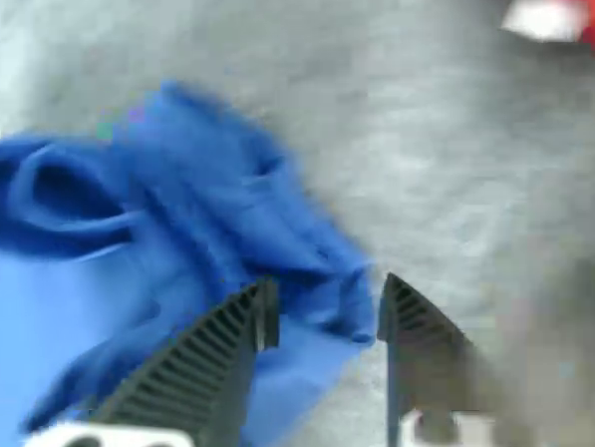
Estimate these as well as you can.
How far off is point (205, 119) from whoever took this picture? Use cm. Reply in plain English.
The distance from the camera to point (205, 119) is 15.6 cm.
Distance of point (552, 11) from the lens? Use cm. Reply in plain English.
The camera depth at point (552, 11) is 14.3 cm.
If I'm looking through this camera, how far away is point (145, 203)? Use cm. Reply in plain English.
From the viewpoint of this photo, point (145, 203) is 16.0 cm away.
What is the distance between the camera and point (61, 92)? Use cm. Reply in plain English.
The distance between the lens and point (61, 92) is 17.4 cm.
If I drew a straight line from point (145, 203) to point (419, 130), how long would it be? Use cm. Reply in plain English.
The vector from point (145, 203) to point (419, 130) has a length of 10.7 cm.
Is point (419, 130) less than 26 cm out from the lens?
yes
